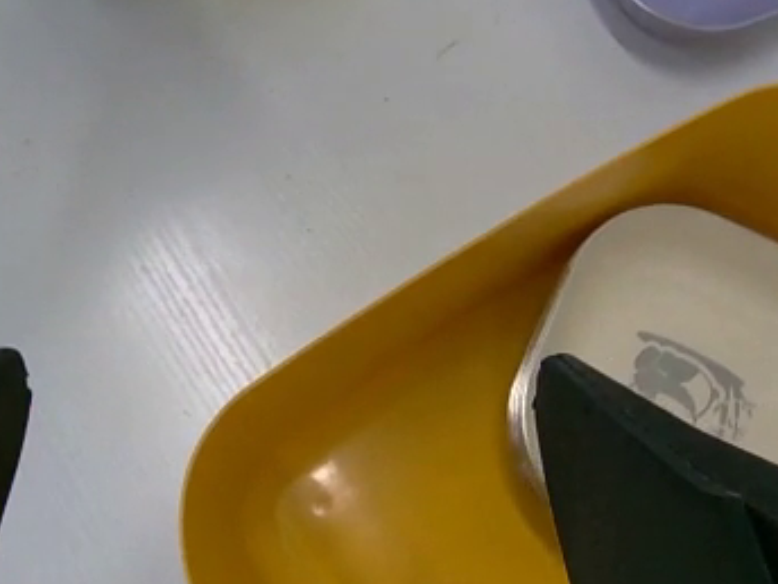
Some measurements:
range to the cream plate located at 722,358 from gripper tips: 286 millimetres
